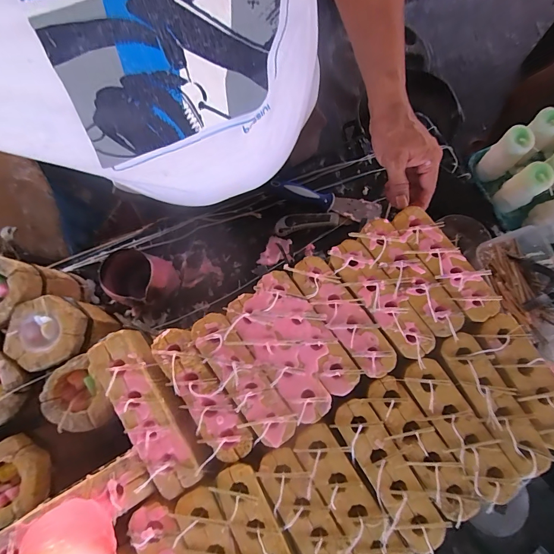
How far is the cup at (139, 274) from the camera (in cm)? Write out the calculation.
Edges: (99, 278), (180, 278)
Actual size across the line of sight ≈ 13.2 cm
Size in the image = 180 − 99 = 81 px
Focal length ≈ 350 px
Distance from the camera = focal length × actual size / size in the image = 350 × 13.2 / 81 = 57.0 cm
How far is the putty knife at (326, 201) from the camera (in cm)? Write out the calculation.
Edges: (272, 187), (382, 214)
Actual size across the line of sight ≈ 21.1 cm
Size in the image = √((382 − 272)² + (214 − 187)²) = 113 px
Distance from the camera = focal length × actual size / size in the image = 350 × 21.1 / 113 = 65.4 cm
